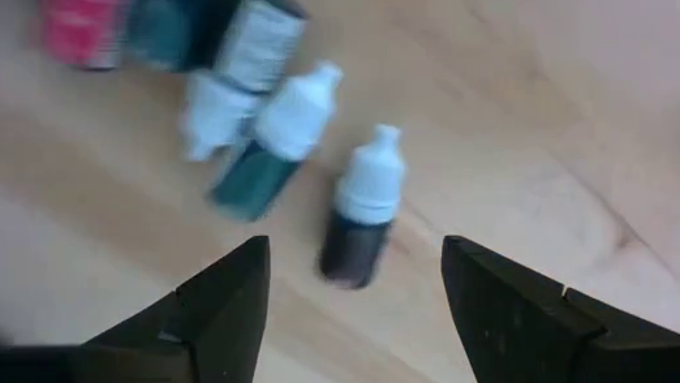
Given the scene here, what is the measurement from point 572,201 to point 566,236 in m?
0.013

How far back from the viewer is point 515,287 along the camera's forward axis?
0.080 metres

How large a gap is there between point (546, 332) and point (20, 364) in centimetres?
7.2

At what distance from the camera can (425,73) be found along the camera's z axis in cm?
11.6

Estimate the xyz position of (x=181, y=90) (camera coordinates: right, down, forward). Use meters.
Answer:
(-0.045, -0.029, 0.119)

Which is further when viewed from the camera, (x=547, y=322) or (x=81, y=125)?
(x=81, y=125)

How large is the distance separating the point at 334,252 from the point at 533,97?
7.1 centimetres

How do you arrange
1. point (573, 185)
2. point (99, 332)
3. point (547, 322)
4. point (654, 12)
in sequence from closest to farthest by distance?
point (547, 322)
point (654, 12)
point (573, 185)
point (99, 332)

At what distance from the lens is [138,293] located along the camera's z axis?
0.496 feet

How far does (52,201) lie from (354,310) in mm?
109

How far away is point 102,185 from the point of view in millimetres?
132

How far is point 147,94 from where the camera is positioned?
11.9 cm

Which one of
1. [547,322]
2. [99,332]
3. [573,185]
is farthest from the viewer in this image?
[99,332]

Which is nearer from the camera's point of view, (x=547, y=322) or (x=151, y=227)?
(x=547, y=322)

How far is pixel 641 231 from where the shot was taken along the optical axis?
0.137 meters

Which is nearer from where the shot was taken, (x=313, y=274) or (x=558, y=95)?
(x=558, y=95)

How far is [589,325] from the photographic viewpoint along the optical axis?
66mm

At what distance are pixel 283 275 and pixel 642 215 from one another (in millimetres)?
117

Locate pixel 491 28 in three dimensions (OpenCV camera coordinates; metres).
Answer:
(0.040, -0.043, 0.111)

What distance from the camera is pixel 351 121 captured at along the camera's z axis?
122 mm

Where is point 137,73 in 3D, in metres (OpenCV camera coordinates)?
(-0.057, -0.033, 0.117)

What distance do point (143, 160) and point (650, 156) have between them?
151 millimetres

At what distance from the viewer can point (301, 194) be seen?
0.435 feet
